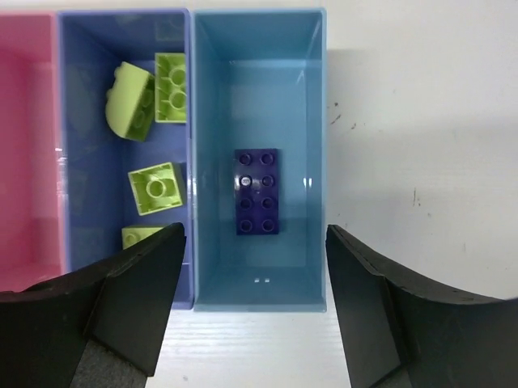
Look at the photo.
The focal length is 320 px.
How far across, left or right, is the yellow-green lego @ x=157, y=185 from the jaws?
=> 72 mm to the left
From the fingertips, how far forward (along the gripper axis) is the blue container @ x=260, y=60?
=> 146 mm
Question for the scene: gripper goes 40 mm ahead in its facing direction — is the purple brick @ x=256, y=171 still beyond it?
=> yes
how far ahead of the gripper tips is the yellow-green lego @ x=157, y=185 along its axis
=> 67 mm
Is the gripper lined up with the purple brick @ x=256, y=171 to within 29 mm?
=> no
